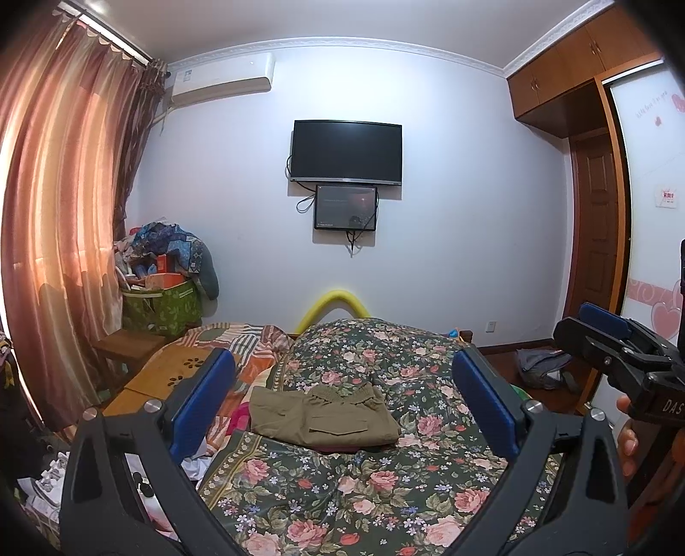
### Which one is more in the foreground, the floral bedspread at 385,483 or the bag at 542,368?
The floral bedspread is closest.

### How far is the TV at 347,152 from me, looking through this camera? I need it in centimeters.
That's 157.9 cm.

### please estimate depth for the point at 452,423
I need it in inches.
Approximately 20.2 in.

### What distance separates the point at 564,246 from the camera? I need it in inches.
About 71.9 in.

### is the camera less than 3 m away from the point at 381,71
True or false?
True

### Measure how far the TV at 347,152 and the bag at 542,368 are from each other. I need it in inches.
Roughly 75.9 in.

